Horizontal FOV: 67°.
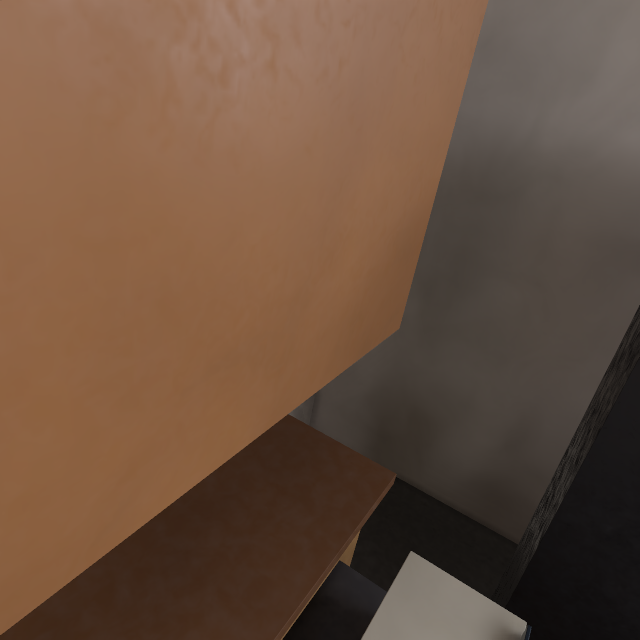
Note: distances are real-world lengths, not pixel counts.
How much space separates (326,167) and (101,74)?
352mm

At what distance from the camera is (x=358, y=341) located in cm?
102.3

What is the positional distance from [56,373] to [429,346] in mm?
2400

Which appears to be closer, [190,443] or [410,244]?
[190,443]

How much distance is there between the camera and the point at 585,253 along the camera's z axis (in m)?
2.125

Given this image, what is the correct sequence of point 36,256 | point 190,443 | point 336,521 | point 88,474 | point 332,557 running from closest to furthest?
point 36,256
point 88,474
point 190,443
point 332,557
point 336,521

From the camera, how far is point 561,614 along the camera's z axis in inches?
64.57

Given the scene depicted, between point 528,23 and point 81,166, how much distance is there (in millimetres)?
2226

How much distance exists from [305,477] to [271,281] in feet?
2.839

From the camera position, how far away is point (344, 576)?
1392mm

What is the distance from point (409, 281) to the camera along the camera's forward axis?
46.14 inches

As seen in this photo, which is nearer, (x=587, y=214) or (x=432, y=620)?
(x=432, y=620)

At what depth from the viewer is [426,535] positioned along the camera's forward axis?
268.2cm

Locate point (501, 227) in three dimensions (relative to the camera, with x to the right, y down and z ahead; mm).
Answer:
(858, -437, 2280)

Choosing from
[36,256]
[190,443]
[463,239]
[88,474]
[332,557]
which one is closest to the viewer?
[36,256]

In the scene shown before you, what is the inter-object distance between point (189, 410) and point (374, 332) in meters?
0.575

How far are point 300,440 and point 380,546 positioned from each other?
141.1 centimetres

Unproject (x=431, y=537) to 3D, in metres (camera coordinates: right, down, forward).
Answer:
(0.619, 1.207, 2.675)

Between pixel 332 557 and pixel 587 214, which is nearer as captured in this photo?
pixel 332 557

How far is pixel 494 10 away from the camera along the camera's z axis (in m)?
2.040

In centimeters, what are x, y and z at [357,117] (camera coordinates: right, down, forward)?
(5.3, -28.5, 67.9)

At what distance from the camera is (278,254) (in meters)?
0.638

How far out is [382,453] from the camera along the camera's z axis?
305.9 centimetres
